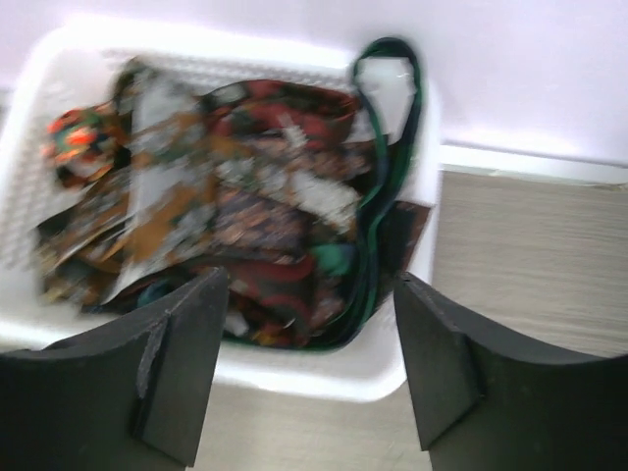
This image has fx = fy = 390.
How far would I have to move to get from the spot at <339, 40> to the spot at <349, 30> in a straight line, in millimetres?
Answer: 14
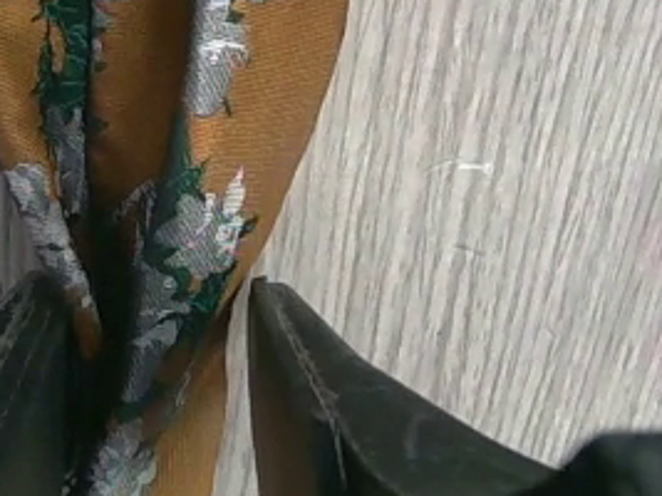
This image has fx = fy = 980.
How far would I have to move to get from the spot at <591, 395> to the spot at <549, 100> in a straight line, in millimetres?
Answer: 63
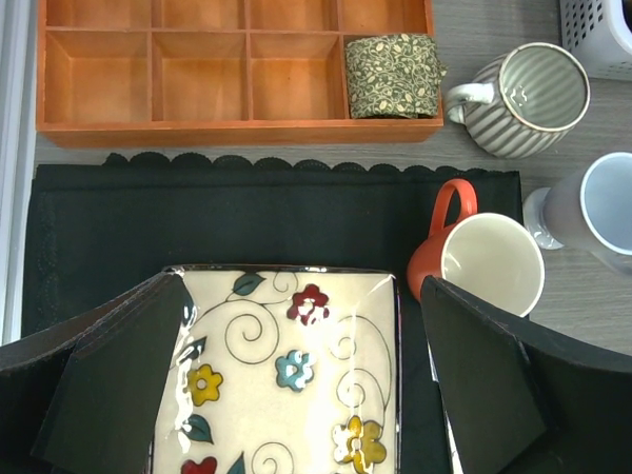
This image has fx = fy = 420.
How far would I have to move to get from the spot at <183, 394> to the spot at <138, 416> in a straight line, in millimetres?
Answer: 258
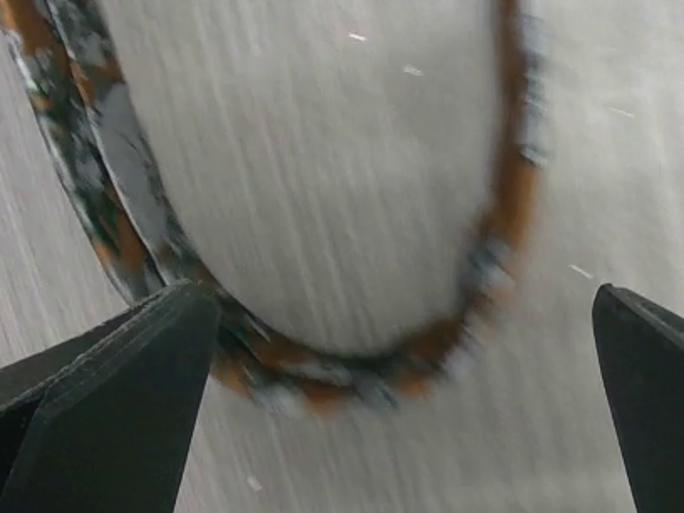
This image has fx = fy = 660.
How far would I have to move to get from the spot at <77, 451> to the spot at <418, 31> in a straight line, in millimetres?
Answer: 137
